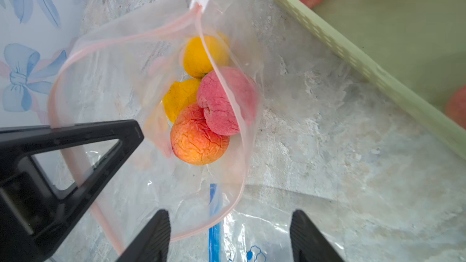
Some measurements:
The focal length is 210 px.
Question: how much do we shift the wrist sideways to center the fingers on the green basket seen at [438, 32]
(Unit: m)
Answer: Probably 0.192 m right.

Question: find the forward offset of the green basket from the fingertips along the gripper's pointing direction
(Unit: m)
Answer: Around 0.143 m forward.

